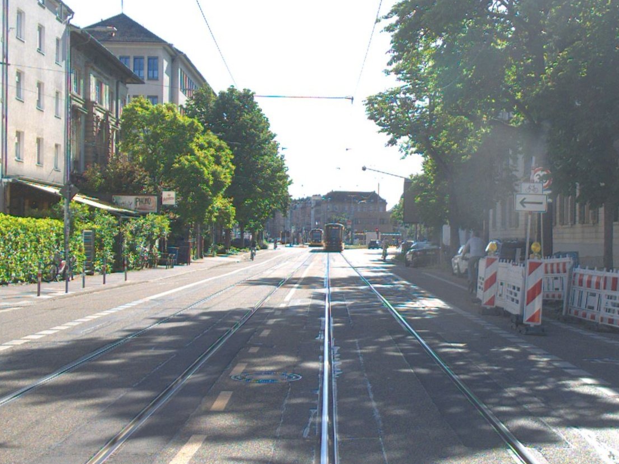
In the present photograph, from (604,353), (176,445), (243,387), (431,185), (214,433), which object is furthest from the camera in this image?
(431,185)

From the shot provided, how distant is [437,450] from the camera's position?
260 inches

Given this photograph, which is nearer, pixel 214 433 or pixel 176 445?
pixel 176 445

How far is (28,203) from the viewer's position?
155 feet

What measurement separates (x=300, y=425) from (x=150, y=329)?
328 inches

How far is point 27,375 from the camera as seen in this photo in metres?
10.2

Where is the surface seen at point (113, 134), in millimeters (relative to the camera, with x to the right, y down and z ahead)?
(-14117, -6675, 66056)

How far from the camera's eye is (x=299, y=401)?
8571 millimetres

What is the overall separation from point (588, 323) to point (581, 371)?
709 cm

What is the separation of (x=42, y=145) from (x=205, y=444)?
45.3 metres

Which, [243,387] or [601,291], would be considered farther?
[601,291]

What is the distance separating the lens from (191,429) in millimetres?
7273

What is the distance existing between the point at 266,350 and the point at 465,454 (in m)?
5.97

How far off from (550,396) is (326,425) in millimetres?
2703

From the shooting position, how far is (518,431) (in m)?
7.13

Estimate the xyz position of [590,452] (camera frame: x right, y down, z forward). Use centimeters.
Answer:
(209, 157, 666)

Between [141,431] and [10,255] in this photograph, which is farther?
[10,255]

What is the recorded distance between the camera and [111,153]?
65802mm

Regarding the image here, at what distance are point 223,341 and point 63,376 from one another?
393 cm

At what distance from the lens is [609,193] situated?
20.2 metres

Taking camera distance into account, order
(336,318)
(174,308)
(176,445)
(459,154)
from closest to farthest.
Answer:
(176,445) → (336,318) → (174,308) → (459,154)

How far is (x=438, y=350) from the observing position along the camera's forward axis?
1263cm

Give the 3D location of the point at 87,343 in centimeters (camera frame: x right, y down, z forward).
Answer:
(-326, 155, 1347)
